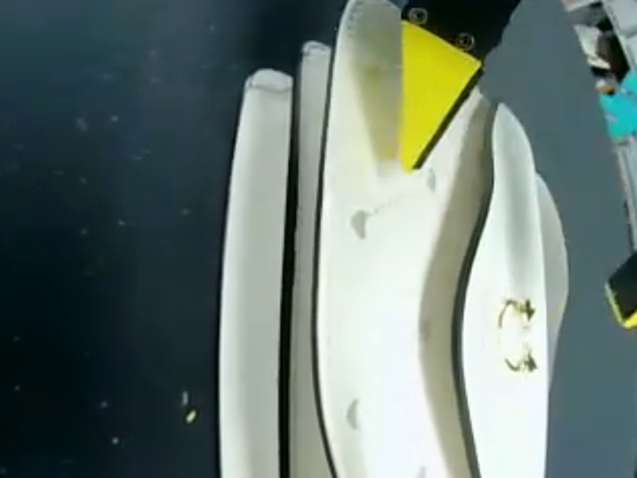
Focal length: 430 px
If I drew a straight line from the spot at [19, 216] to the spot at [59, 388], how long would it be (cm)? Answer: Around 5.1 cm, point to point.
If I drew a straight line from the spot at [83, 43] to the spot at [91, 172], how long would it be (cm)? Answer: Around 5.3 cm, point to point.
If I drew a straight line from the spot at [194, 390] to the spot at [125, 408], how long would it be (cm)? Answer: Around 2.3 cm, point to point.
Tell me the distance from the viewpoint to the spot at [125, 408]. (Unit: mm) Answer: Somewhere near 109 mm.
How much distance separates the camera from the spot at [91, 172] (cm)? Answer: I'd estimate 12.0 cm.
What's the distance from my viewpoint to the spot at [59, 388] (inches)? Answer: Its depth is about 3.9 in.
